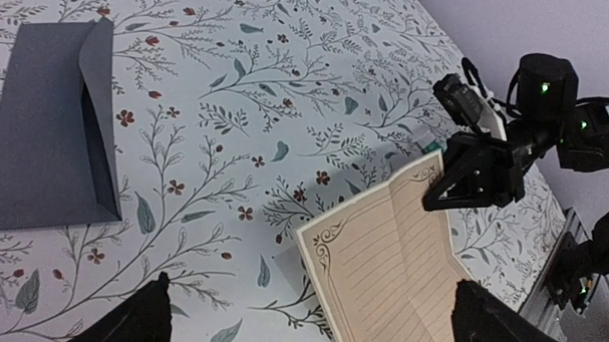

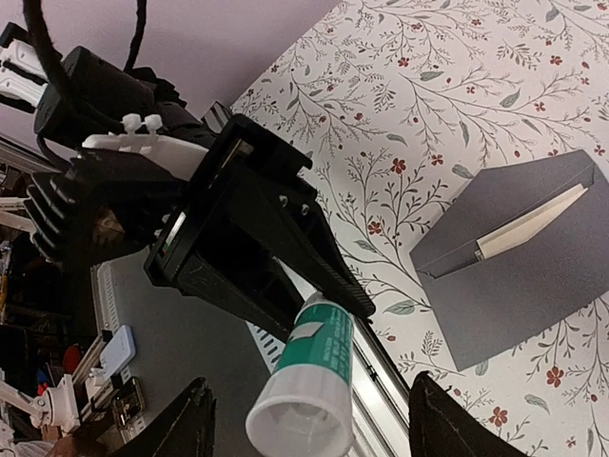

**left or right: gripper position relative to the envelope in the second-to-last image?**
Right.

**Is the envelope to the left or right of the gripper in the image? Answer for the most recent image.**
Right.

